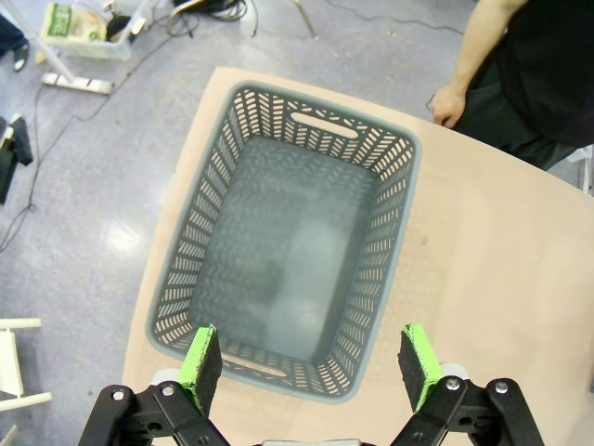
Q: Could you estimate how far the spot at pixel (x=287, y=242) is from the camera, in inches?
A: 17.8
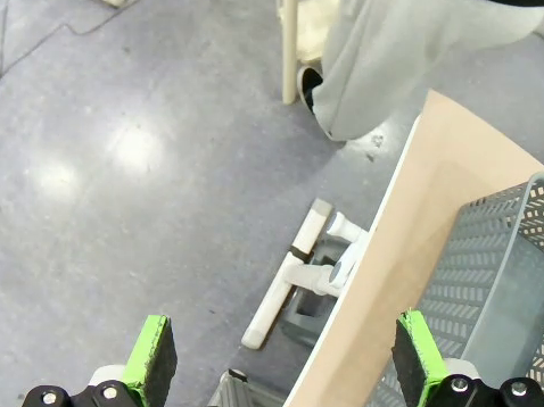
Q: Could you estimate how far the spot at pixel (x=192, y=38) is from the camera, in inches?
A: 51.7
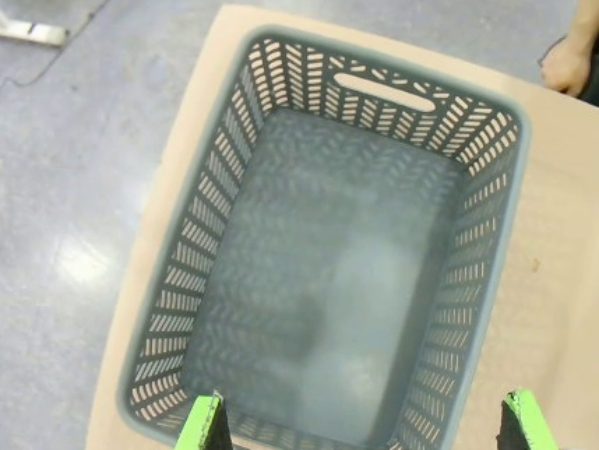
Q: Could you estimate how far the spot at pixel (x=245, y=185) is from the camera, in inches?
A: 18.3
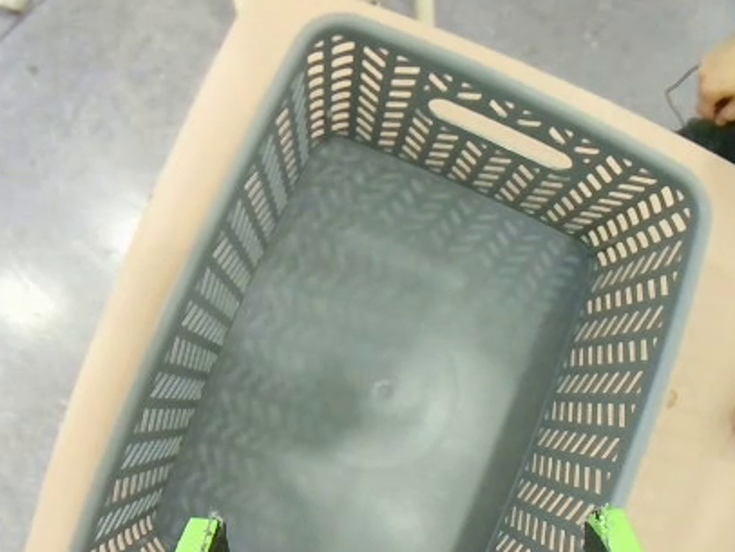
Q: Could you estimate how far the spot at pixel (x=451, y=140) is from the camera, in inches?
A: 14.6
